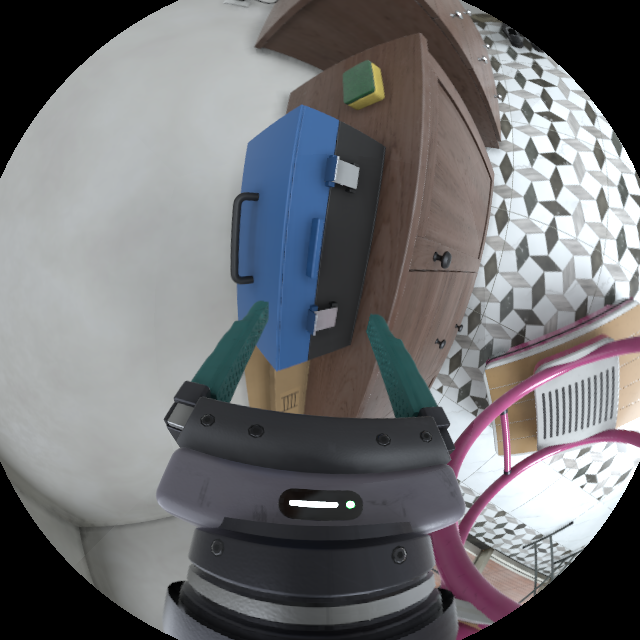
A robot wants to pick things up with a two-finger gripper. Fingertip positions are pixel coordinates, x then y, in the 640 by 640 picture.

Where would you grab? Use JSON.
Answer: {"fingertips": [[349, 110], [387, 95]]}

